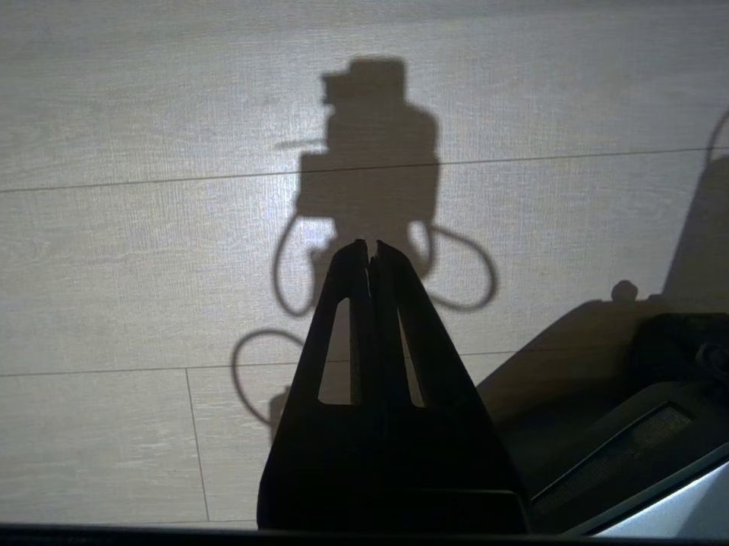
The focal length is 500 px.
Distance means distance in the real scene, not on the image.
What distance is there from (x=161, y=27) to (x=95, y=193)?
168 mm

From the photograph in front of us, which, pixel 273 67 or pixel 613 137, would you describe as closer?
pixel 273 67

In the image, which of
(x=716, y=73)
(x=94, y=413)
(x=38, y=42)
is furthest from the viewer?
(x=94, y=413)

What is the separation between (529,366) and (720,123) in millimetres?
288

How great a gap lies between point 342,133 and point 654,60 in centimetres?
28.9

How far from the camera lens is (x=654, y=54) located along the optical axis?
467 millimetres

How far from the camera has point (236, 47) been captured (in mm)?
444

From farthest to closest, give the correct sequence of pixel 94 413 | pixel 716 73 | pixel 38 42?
pixel 94 413 → pixel 716 73 → pixel 38 42

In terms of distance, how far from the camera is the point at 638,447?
12.88 inches

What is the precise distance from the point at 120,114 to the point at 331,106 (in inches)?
7.84

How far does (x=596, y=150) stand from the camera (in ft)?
1.59

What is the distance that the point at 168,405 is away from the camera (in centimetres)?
52.8

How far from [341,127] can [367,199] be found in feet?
0.24

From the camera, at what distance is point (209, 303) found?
500 millimetres

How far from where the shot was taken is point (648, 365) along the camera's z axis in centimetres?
48.9

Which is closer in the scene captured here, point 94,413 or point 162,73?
point 162,73

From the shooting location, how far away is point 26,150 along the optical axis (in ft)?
1.49

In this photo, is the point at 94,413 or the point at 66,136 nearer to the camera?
the point at 66,136

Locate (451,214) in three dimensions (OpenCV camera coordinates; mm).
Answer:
(84, -58, 493)

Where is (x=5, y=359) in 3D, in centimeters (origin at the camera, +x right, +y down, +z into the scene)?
(-39.0, 9.4, 50.8)

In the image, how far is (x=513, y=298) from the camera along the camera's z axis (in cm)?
51.6

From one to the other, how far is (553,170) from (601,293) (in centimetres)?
13.6

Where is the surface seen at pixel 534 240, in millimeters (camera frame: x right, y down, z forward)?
(166, -33, 503)
